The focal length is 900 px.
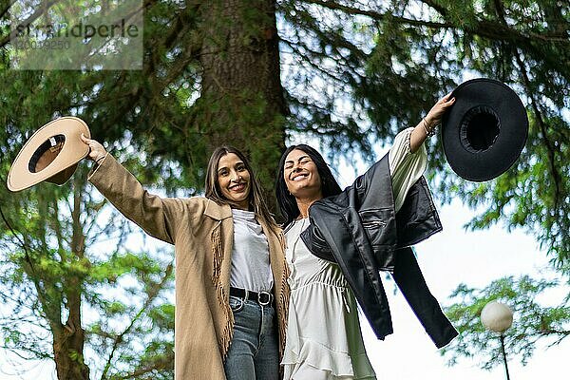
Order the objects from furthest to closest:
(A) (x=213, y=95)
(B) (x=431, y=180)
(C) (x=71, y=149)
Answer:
1. (B) (x=431, y=180)
2. (A) (x=213, y=95)
3. (C) (x=71, y=149)

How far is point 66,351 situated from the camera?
343 inches

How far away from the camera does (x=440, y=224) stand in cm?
320

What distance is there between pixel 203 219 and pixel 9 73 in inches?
108

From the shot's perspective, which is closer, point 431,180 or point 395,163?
point 395,163

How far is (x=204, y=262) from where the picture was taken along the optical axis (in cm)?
314

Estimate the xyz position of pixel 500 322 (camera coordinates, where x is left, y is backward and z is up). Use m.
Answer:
(-1.63, -6.83, -1.00)

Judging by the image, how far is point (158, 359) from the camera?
27.0ft

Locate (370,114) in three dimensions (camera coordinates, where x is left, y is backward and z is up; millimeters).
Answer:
(-537, -5629, 472)

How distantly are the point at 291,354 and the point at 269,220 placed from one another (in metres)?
0.53

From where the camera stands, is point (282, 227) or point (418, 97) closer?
point (282, 227)

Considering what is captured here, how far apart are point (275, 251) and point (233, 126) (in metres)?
1.59

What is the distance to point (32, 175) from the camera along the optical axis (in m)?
3.15

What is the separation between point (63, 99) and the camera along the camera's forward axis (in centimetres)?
530

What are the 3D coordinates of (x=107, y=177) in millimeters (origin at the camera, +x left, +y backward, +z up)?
(588, -2988, 43)

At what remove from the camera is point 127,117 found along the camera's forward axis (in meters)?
5.41

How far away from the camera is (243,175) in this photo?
3.31 m

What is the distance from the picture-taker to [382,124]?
5668mm

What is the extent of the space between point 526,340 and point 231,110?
4.39 metres

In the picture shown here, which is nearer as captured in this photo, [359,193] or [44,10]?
[359,193]

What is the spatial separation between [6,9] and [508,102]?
340cm

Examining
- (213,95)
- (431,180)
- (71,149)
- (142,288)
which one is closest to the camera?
(71,149)

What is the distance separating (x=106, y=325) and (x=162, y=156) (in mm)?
3775
